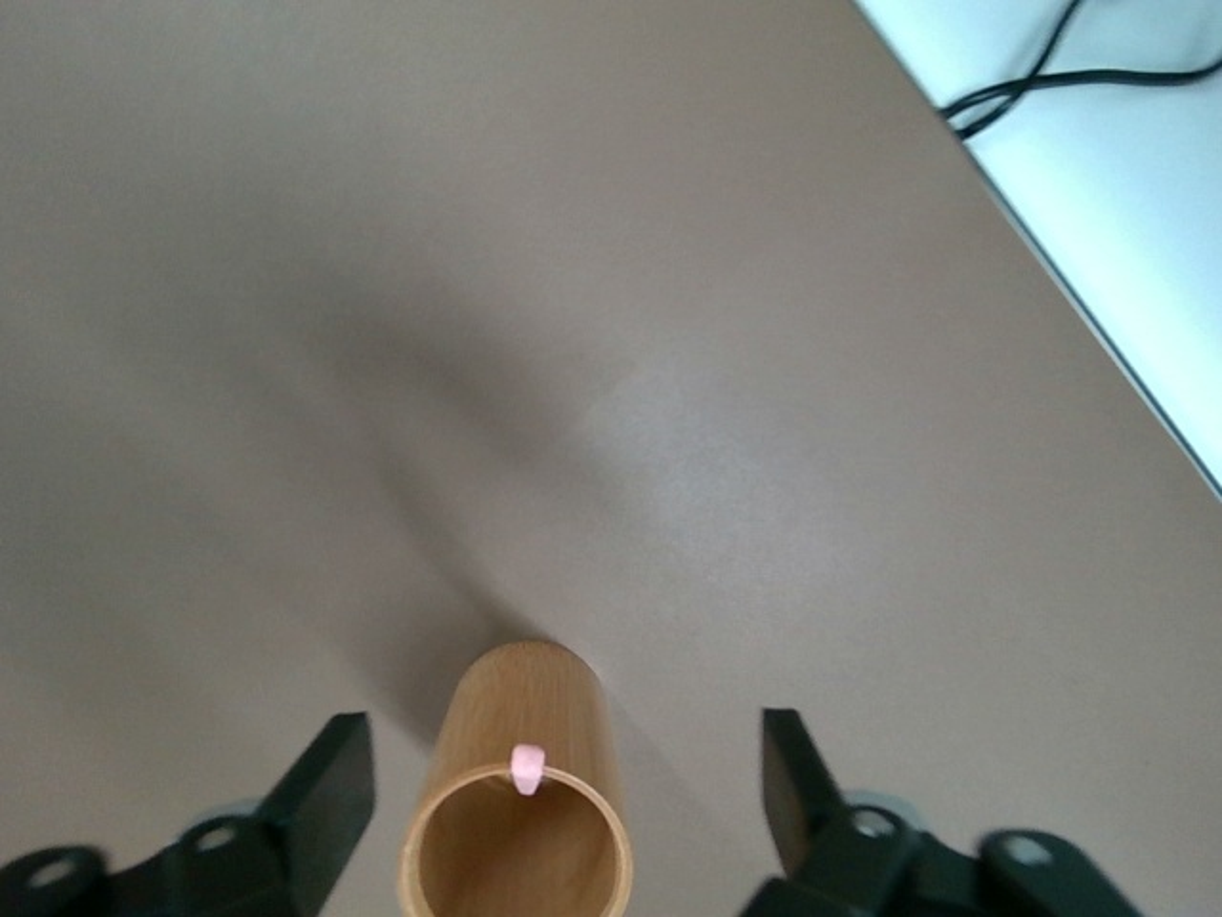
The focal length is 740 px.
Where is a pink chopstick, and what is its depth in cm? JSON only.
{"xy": [529, 770], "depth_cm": 25.3}
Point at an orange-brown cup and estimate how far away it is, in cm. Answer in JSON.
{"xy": [518, 812], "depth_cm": 34.1}
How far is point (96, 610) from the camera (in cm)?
35.2
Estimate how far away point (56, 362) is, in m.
0.34
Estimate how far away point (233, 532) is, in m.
0.35
